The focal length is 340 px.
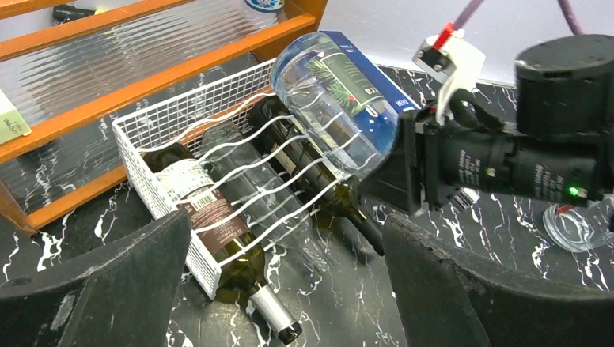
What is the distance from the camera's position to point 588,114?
0.731 ft

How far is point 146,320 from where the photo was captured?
0.333ft

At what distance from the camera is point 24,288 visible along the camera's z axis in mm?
61

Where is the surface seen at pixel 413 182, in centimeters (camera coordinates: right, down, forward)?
(9.9, 0.8, 32.6)

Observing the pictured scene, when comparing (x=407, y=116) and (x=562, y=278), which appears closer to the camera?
(x=407, y=116)

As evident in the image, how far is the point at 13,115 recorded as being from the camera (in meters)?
0.292

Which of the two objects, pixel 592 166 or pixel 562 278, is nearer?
pixel 592 166

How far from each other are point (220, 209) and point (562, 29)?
836mm

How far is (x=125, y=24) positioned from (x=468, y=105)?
42.4 centimetres

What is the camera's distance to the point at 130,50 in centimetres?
42.0

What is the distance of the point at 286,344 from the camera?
15.24 inches

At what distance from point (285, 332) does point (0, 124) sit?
1.140ft

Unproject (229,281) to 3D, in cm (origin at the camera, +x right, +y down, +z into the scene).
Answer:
(-9.2, 12.9, 40.2)

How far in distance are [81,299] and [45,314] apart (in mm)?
11

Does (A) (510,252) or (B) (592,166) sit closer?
(B) (592,166)

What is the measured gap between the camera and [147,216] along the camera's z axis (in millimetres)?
463

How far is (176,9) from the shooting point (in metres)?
0.478
